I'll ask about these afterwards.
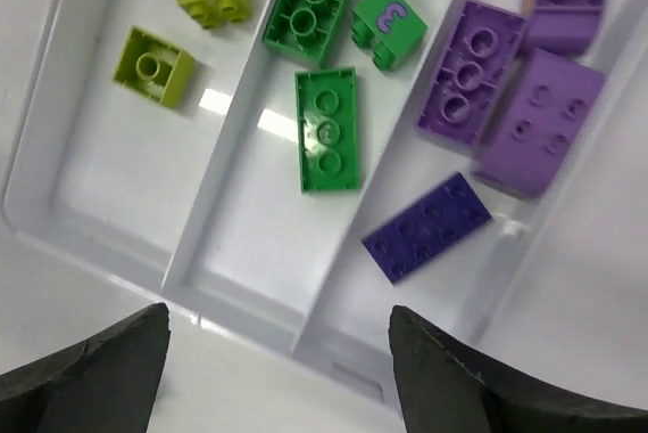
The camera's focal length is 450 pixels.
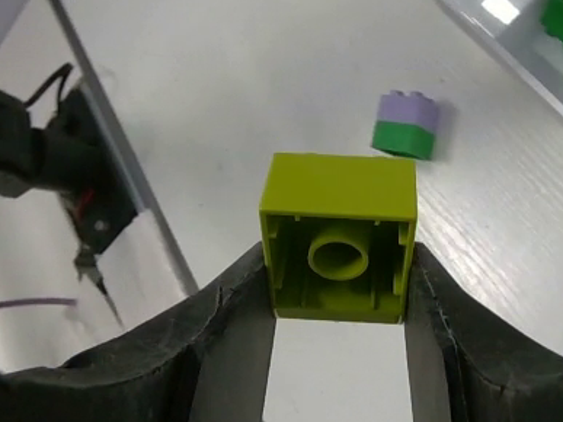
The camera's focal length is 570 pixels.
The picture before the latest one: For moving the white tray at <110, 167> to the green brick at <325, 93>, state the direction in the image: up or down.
up
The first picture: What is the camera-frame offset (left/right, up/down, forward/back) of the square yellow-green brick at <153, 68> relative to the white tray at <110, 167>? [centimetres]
right: 3.5; up: 5.0; back: 2.7
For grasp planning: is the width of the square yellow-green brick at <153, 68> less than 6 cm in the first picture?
yep
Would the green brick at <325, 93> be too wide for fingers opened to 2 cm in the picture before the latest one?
yep
